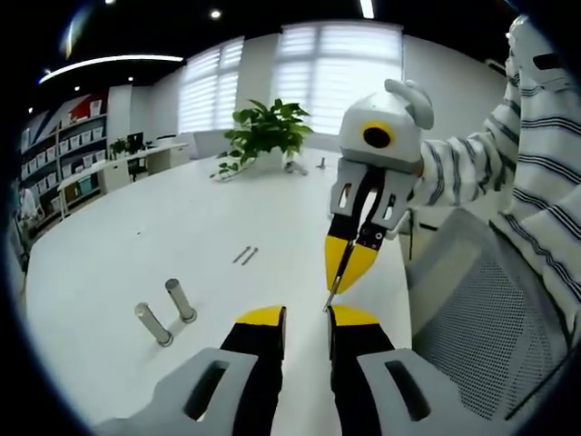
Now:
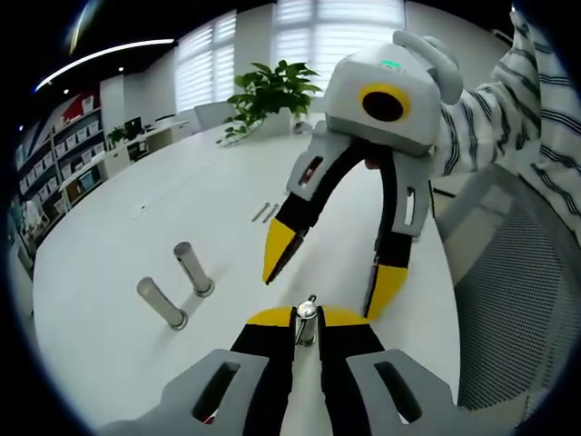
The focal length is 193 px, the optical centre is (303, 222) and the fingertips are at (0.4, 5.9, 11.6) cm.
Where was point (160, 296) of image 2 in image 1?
[153, 318]
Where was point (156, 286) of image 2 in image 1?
[150, 310]
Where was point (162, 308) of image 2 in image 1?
[154, 328]
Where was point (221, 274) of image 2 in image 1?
[204, 306]
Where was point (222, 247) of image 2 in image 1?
[206, 283]
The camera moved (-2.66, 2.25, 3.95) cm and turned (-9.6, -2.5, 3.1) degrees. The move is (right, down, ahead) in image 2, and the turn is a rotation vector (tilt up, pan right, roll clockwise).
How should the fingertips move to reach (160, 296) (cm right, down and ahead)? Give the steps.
Same point in image 1: (153, 318)
Lens distortion: too large to triangulate
Depth ≈ 12.6 cm
Right of the camera ≈ -12.6 cm
Down from the camera ≈ 6.4 cm
Offset = (right, down, depth) - fingertips = (-12.6, 6.4, 12.6) - (0.4, 5.9, 11.6) = (-13.0, 0.5, 1.0) cm
Would closing now pinch that exact spot? no
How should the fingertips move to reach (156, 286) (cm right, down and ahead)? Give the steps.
Same point in image 1: (150, 310)
Lens distortion: too large to triangulate
Depth ≈ 12.4 cm
Right of the camera ≈ -12.7 cm
Down from the camera ≈ 5.5 cm
Offset = (right, down, depth) - fingertips = (-12.7, 5.5, 12.4) - (0.4, 5.9, 11.6) = (-13.1, -0.4, 0.8) cm
Would closing now pinch that exact spot? no
